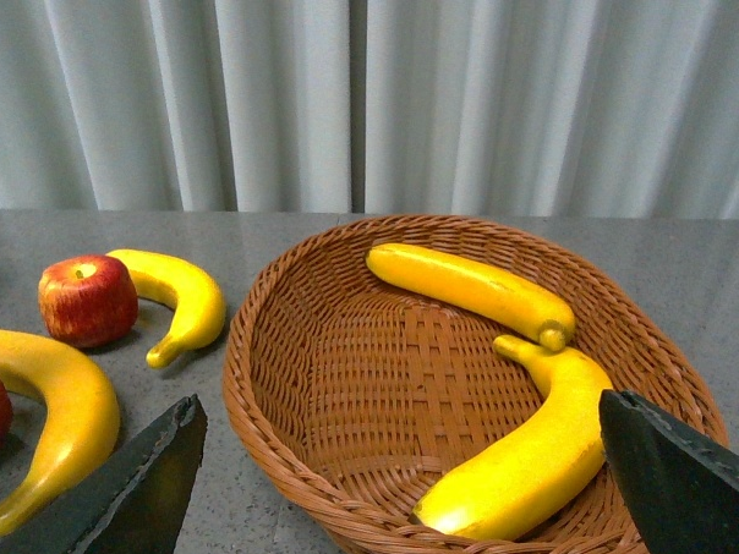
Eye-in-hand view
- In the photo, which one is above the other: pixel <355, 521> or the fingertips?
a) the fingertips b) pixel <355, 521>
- a) the fingertips
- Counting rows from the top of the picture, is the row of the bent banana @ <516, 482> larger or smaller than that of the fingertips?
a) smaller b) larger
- b) larger
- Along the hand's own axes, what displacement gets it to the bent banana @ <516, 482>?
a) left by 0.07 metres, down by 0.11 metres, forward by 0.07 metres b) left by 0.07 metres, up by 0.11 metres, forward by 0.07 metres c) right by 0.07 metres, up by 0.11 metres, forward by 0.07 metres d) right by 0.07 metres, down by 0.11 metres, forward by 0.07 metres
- d) right by 0.07 metres, down by 0.11 metres, forward by 0.07 metres
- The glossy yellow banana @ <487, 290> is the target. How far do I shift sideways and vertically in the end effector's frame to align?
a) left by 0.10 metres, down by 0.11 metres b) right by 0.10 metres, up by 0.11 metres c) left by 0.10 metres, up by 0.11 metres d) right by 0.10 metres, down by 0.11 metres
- d) right by 0.10 metres, down by 0.11 metres
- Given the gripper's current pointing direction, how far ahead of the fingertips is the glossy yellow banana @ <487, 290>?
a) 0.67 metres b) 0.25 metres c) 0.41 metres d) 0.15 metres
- b) 0.25 metres
